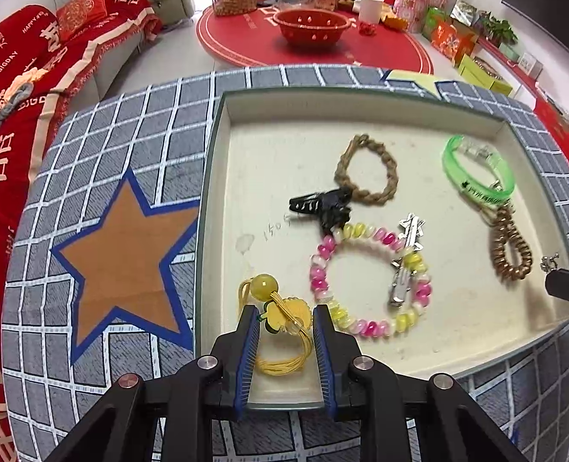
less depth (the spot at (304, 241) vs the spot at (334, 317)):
spot at (334, 317)
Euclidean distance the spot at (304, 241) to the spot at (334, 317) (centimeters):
5.0
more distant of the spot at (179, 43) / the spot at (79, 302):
spot at (179, 43)
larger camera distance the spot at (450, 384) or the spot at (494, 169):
spot at (494, 169)
